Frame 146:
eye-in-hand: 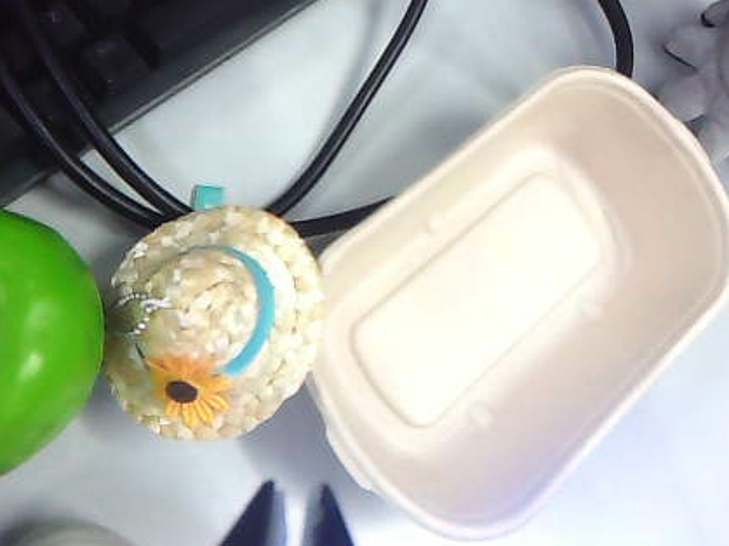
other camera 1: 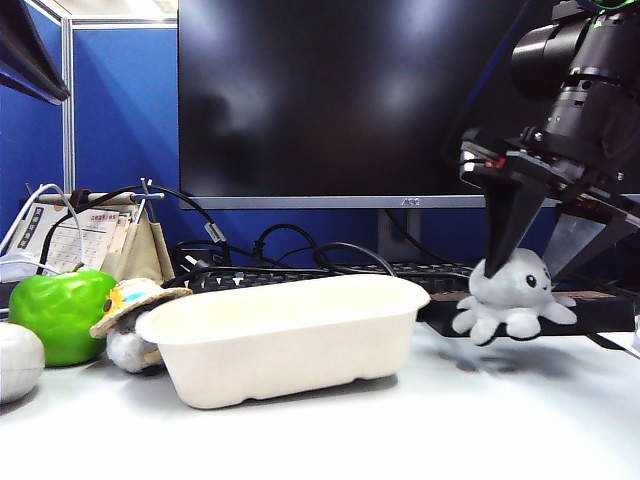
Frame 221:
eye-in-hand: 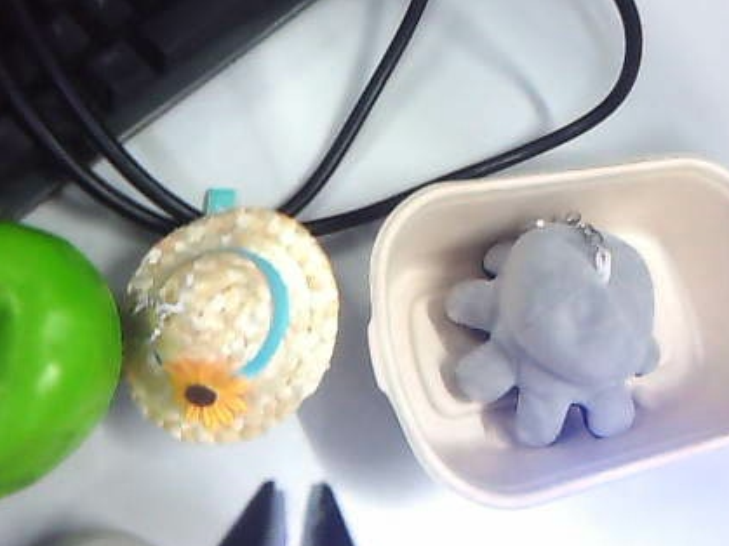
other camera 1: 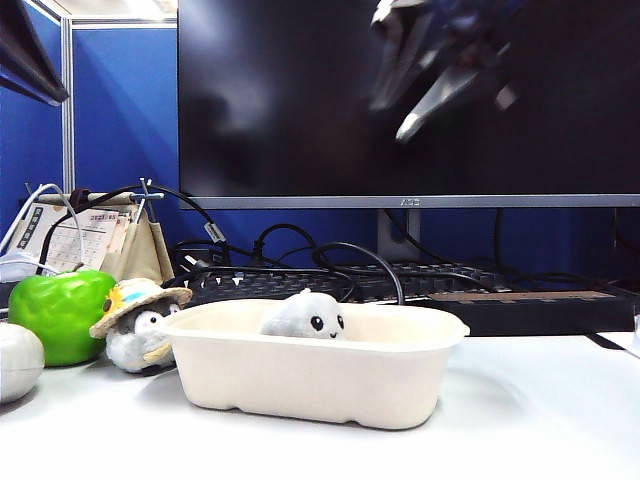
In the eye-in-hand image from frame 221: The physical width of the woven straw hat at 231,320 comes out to 6.5 cm.
